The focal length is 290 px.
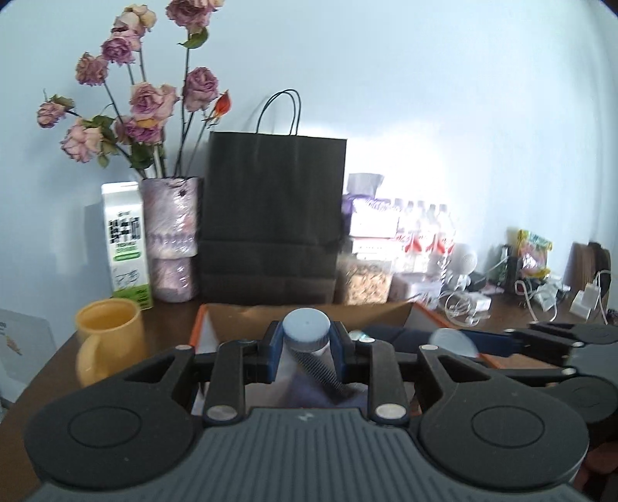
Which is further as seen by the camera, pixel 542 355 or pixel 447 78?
pixel 447 78

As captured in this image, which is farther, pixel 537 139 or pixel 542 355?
pixel 537 139

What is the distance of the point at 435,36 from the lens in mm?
547

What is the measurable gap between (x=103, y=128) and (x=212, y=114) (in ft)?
0.814

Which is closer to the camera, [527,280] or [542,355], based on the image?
[542,355]

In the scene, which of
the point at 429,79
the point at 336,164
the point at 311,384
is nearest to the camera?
the point at 311,384

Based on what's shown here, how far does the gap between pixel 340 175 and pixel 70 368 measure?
1.765 feet

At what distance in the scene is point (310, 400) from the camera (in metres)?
0.252

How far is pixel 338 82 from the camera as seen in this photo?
1.825 feet

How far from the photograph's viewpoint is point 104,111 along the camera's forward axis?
0.481 meters

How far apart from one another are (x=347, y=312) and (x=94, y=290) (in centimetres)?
63.5

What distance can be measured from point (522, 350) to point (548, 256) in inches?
37.13

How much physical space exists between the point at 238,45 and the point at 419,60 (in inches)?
17.35

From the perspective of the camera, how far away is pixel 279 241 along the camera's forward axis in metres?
0.526

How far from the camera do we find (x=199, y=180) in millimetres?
497

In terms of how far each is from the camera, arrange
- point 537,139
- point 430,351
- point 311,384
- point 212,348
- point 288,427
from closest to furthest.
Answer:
1. point 288,427
2. point 430,351
3. point 311,384
4. point 212,348
5. point 537,139

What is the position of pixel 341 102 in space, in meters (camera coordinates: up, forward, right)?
(0.343, 0.571, 0.076)

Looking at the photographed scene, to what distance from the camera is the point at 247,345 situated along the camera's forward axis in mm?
97

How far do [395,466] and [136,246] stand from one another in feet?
1.691

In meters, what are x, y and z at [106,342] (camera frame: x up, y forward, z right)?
(-0.097, 0.264, -0.231)

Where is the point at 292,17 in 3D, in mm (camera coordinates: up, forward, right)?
(554, 494, -32)

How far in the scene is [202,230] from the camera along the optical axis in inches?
19.77

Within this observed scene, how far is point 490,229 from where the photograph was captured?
2.355 feet
